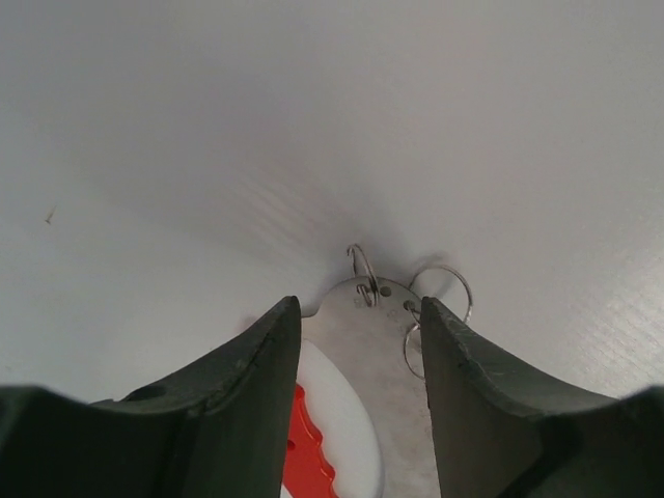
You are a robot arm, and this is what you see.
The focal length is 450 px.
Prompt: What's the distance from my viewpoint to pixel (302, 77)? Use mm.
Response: ~134 mm

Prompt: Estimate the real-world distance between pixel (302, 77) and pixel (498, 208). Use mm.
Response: ~71 mm

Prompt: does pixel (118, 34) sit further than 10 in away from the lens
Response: nope

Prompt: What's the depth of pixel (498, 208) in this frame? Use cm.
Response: ~13.2 cm

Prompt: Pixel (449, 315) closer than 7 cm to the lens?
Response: nope

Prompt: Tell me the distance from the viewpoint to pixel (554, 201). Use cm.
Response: ~12.6 cm

